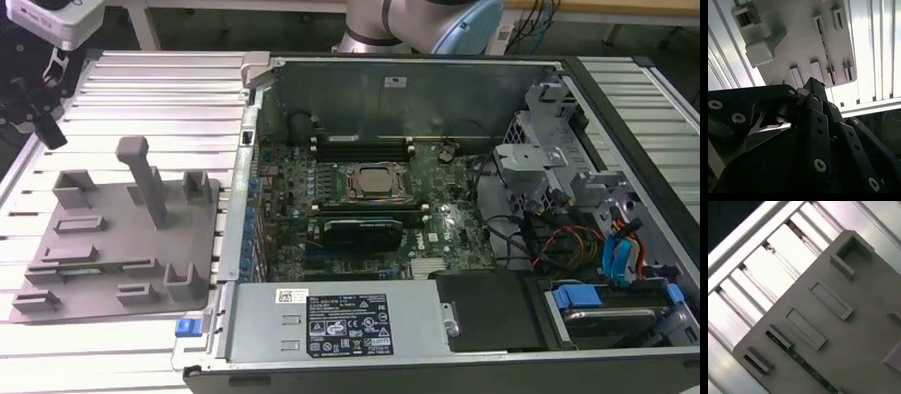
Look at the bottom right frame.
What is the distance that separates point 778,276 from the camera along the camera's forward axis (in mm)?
370

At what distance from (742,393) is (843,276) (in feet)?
0.613

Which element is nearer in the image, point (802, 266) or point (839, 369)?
point (839, 369)

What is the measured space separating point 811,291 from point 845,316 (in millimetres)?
51

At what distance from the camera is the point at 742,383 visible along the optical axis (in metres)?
0.363

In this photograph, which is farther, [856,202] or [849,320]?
[856,202]

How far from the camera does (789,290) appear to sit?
1.180 feet

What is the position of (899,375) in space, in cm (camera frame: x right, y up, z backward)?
(11.3, -9.4, -33.9)

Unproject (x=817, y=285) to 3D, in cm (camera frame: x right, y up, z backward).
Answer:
(1.6, 1.4, -34.9)

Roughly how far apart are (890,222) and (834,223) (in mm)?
70

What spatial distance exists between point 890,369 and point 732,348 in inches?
7.54

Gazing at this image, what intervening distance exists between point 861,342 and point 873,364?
0.030 metres

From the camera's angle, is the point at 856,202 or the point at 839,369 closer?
the point at 839,369

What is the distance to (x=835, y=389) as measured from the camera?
33.7 cm

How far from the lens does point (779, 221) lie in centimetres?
37.6

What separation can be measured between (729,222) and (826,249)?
3.118 ft

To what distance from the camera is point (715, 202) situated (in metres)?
1.238

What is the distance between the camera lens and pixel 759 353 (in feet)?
1.164

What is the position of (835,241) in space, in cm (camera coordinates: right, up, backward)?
(3.8, 6.8, -36.2)

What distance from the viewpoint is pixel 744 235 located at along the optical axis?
37.7 centimetres

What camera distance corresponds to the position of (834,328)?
34.9cm
